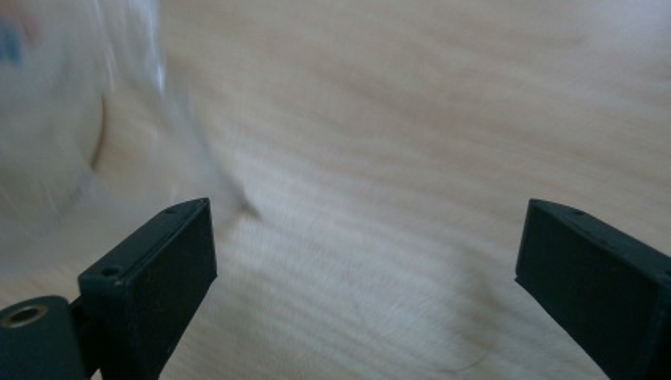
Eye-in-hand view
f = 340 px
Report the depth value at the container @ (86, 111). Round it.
0.15 meters
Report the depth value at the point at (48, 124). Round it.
0.15 meters
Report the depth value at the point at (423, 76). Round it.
0.15 meters
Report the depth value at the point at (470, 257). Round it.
0.12 meters
